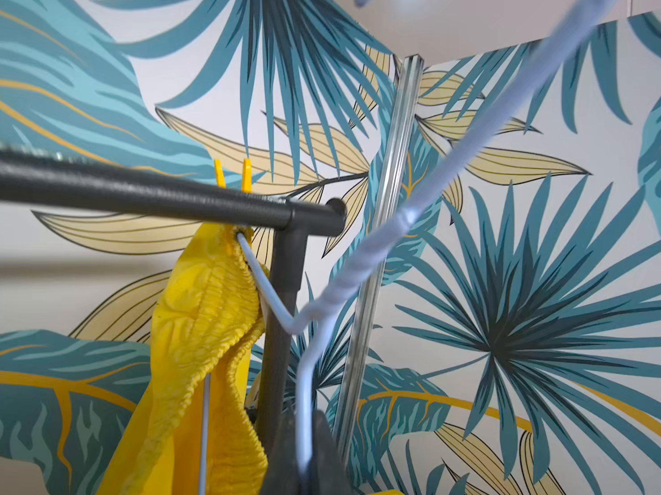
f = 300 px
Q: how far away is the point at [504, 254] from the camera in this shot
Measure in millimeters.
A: 534 millimeters.
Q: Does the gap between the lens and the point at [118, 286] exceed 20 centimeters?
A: Yep.
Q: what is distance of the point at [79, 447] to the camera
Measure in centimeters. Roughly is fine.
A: 33 centimeters.
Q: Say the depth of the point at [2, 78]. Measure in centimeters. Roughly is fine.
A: 24 centimeters.
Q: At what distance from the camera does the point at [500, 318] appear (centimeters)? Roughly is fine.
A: 53 centimeters.
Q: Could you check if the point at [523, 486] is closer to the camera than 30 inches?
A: Yep.
